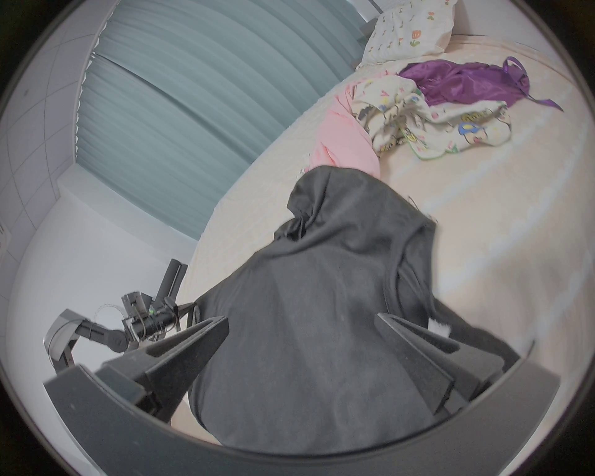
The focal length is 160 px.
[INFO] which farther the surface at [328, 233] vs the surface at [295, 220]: the surface at [295, 220]
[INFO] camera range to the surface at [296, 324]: 7.4 inches
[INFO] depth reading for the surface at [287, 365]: 6.5 inches
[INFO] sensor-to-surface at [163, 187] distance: 64.8 inches
